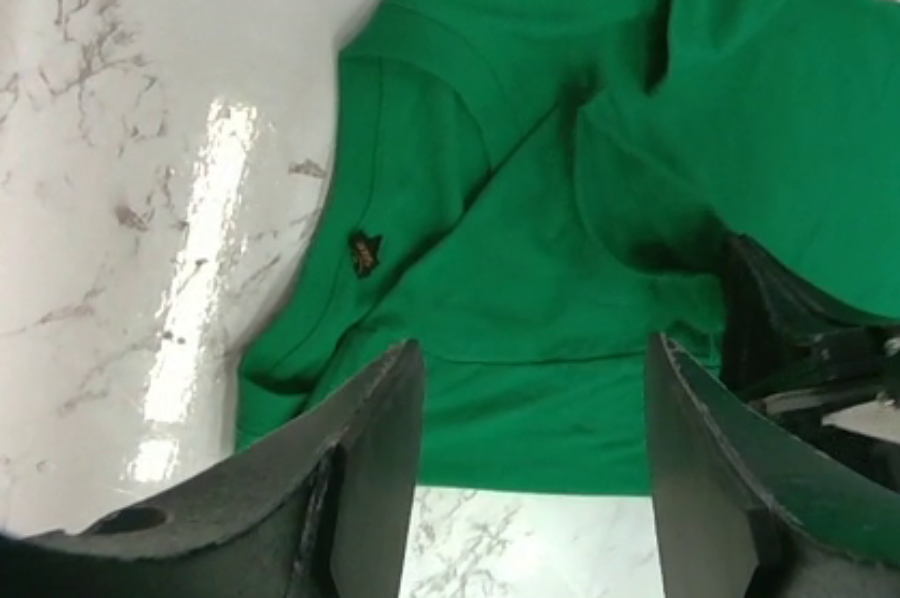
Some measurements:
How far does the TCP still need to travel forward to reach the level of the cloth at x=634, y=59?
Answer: Still 8.8 in.
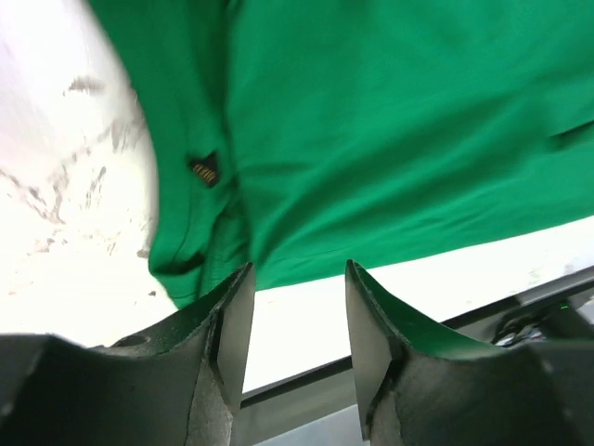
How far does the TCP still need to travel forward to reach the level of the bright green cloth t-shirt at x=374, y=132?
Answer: Still 2.8 in.
